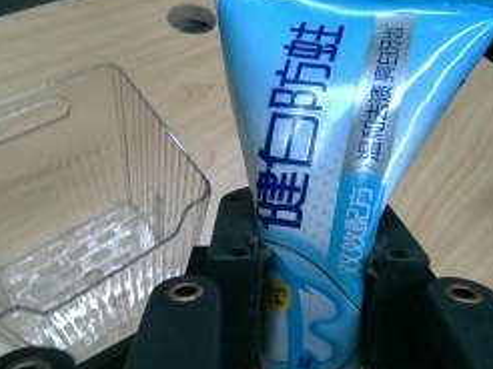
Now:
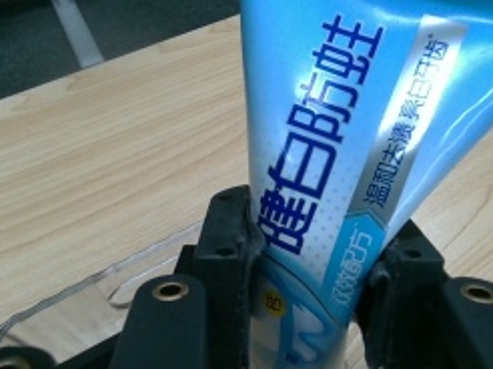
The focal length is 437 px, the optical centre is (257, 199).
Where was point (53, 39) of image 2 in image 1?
out of view
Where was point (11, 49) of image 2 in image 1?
out of view
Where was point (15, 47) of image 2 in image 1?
out of view
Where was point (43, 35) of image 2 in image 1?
out of view
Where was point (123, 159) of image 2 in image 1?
out of view
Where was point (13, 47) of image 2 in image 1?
out of view
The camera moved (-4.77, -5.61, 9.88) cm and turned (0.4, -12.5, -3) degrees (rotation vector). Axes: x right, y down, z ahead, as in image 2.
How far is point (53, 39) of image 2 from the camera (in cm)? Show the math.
Match in image 1: out of view, so can't triangulate
Depth: about 130.5 cm
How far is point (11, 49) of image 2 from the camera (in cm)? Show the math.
Match in image 1: out of view, so can't triangulate
Depth: about 128.0 cm
